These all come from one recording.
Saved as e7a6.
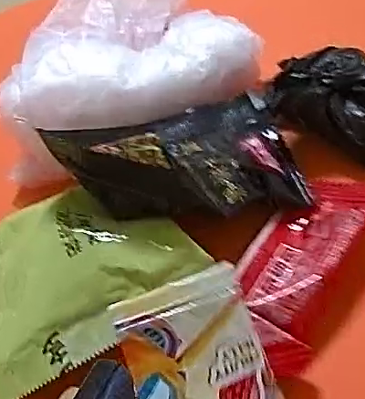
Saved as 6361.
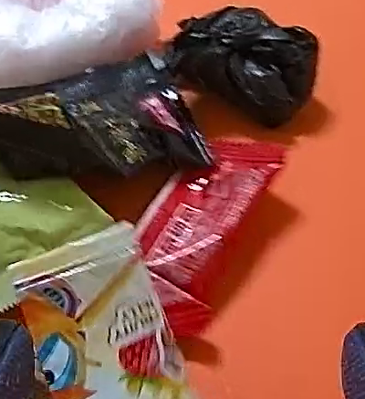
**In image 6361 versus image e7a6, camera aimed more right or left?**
Right

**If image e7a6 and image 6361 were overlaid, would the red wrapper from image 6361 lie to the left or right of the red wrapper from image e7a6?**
Left

